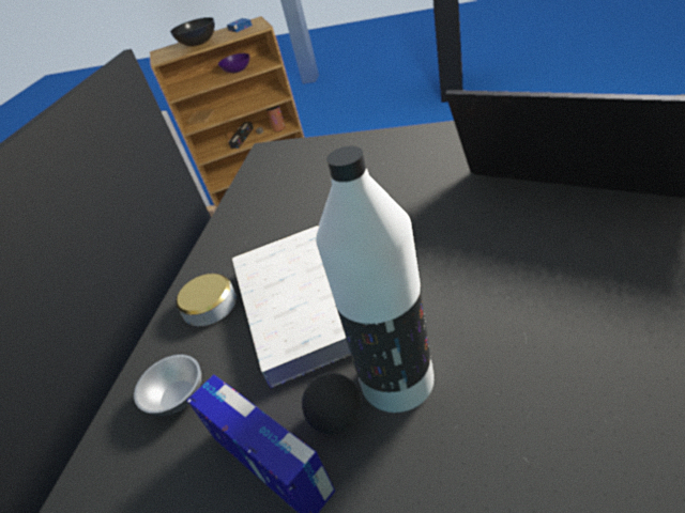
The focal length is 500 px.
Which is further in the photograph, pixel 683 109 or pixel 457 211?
pixel 457 211

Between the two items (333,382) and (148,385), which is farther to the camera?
(148,385)

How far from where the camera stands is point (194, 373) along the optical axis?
65.6cm

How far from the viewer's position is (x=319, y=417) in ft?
1.722

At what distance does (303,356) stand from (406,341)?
172 millimetres

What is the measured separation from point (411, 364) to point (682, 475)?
0.264m

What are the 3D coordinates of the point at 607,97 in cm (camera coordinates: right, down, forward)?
(32.8, -19.7, 61.5)

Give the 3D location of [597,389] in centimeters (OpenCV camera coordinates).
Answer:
(27.6, 14.4, 53.8)

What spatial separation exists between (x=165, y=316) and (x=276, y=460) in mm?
392

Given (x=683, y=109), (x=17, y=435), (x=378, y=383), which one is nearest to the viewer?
(x=378, y=383)

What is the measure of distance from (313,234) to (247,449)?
391 millimetres

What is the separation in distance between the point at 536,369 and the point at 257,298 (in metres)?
0.378

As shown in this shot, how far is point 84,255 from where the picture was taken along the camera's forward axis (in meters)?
0.921

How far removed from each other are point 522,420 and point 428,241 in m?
0.326

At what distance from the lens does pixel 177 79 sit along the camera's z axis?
237.2cm

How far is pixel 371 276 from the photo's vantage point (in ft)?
1.408

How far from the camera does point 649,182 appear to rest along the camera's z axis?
0.730 meters

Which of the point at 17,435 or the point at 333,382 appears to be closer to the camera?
the point at 333,382

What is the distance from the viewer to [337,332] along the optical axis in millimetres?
629

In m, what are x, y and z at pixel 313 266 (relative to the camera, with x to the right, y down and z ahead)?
(-0.044, 0.015, 0.736)

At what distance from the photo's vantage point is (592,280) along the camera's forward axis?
2.140ft

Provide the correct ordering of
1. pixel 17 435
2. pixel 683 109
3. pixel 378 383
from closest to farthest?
pixel 378 383 → pixel 683 109 → pixel 17 435

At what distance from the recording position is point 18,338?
0.783m
